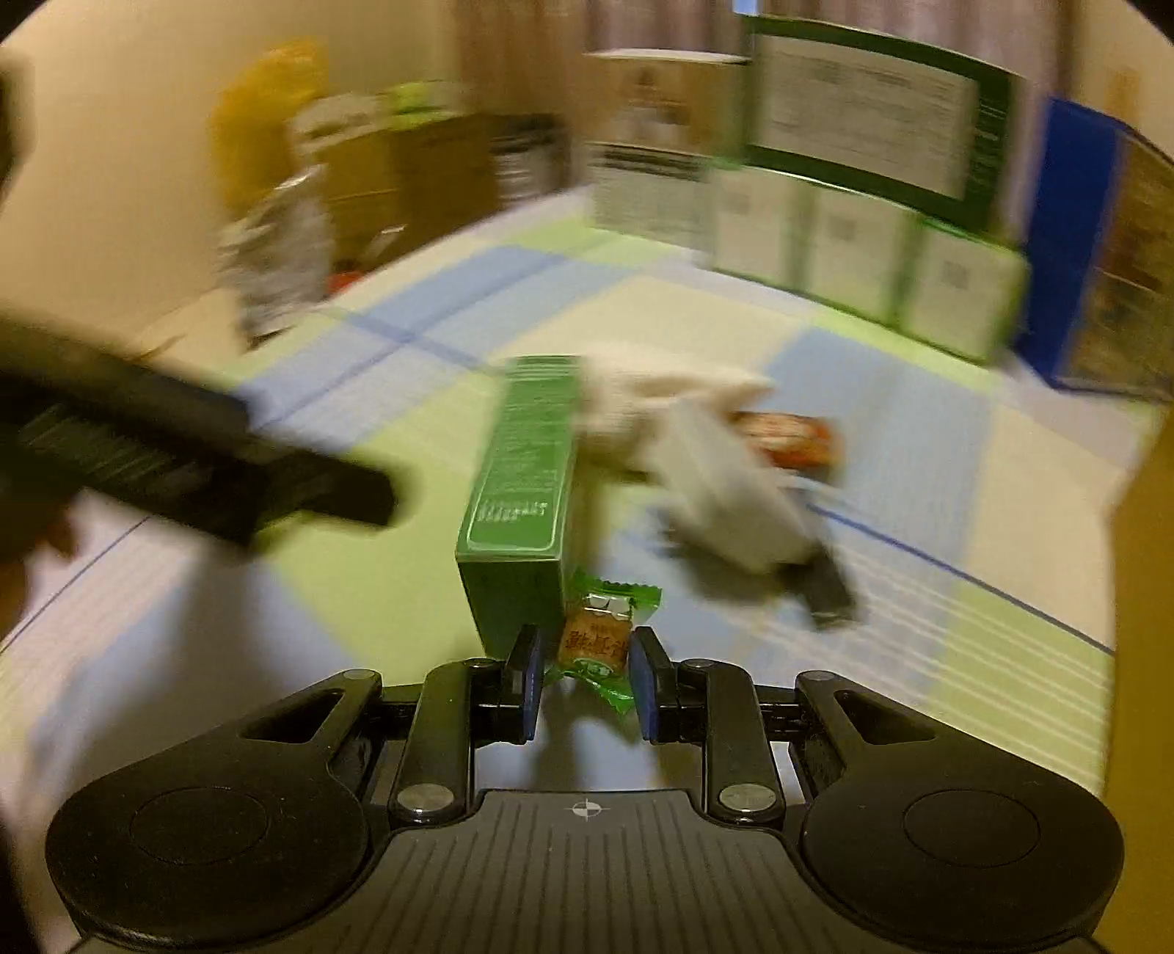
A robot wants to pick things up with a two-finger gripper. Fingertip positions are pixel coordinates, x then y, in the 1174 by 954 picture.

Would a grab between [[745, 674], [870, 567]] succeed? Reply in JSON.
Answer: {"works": false, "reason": "misses"}

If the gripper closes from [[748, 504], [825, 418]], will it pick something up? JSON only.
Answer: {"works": false, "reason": "finger_hits_object"}

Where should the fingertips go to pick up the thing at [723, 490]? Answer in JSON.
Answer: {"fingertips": [[682, 613], [795, 474]]}

